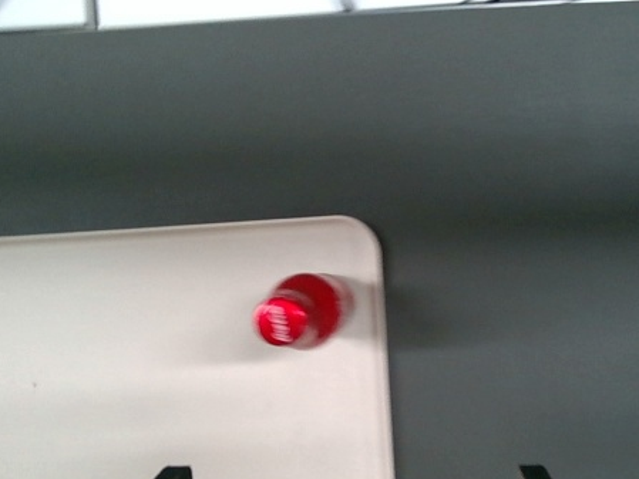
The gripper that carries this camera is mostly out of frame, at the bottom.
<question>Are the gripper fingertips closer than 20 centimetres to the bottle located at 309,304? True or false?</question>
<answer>True.</answer>
